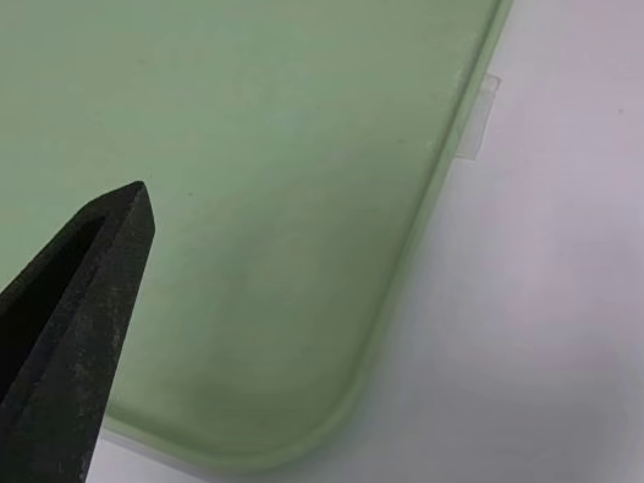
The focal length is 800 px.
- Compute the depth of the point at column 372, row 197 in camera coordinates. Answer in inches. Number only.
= 9.2
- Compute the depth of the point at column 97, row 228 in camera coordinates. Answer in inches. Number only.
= 4.3
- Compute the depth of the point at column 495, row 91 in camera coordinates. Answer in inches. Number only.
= 9.6
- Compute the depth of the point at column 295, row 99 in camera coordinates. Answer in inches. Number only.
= 10.0
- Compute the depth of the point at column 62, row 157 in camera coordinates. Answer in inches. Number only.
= 10.2
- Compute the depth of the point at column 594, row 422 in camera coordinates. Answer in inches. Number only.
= 7.8
